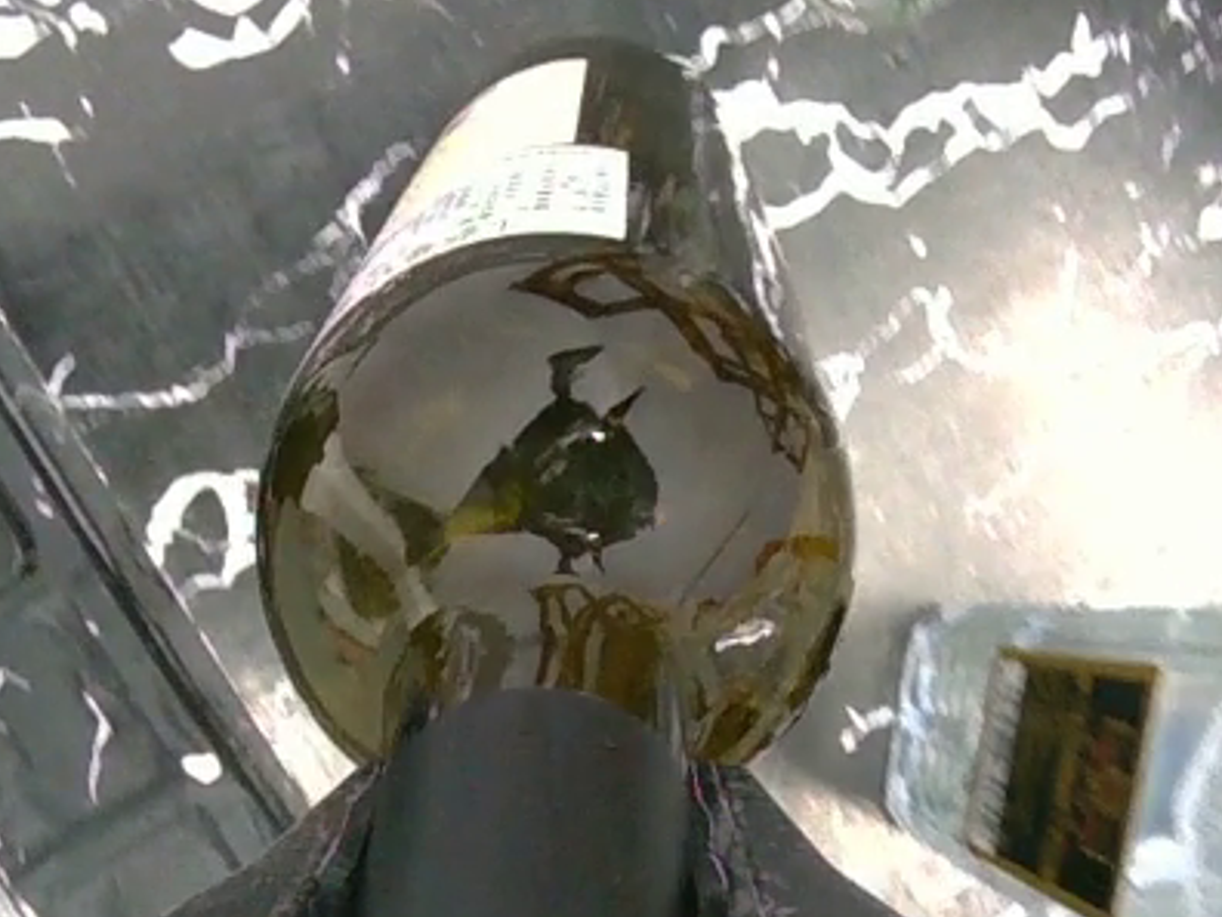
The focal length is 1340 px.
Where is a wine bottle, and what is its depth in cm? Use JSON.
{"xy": [556, 492], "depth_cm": 14.2}
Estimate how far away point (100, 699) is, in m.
0.331
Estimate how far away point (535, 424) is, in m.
0.143
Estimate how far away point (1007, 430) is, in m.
0.352
